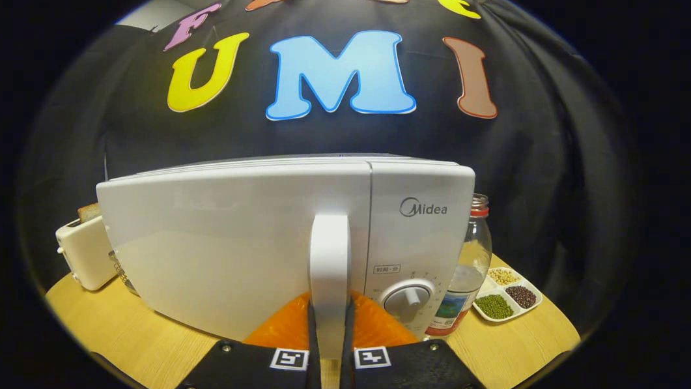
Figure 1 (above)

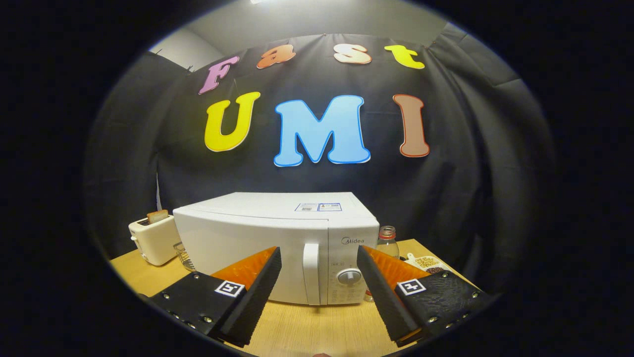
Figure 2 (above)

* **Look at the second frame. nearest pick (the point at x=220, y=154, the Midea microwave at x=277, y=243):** The Midea microwave at x=277, y=243
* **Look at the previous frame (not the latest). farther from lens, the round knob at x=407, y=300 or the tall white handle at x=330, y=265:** The round knob
